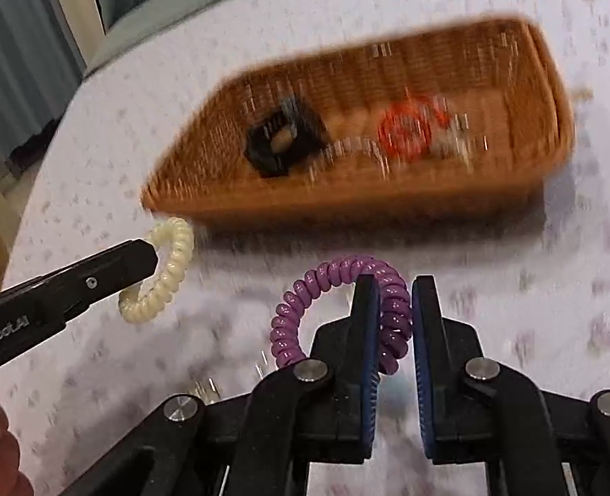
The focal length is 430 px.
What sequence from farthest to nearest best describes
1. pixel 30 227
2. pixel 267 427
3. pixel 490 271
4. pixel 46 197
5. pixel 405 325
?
1. pixel 46 197
2. pixel 30 227
3. pixel 490 271
4. pixel 405 325
5. pixel 267 427

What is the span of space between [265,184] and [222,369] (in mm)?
153

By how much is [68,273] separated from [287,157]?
18.1cm

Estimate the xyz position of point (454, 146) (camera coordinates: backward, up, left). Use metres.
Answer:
(-0.252, 0.064, -0.095)

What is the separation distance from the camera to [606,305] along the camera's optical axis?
0.537ft

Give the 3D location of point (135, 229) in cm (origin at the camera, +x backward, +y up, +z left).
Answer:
(-37.2, 1.2, 15.8)

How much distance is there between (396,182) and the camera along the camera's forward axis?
19.9 centimetres

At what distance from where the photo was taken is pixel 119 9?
71.90 inches

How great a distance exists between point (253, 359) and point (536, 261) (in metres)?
0.16

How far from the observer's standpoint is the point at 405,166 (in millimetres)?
263

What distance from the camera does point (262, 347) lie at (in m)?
0.24

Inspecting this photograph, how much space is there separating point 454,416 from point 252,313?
198mm

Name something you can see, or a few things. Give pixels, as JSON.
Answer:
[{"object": "purple coil", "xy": [329, 300]}]

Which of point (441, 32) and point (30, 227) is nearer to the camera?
point (441, 32)

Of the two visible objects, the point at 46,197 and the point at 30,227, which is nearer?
the point at 30,227

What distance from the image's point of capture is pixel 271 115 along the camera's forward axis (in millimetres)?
334

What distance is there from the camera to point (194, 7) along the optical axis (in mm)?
1225

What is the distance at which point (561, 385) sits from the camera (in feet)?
0.50
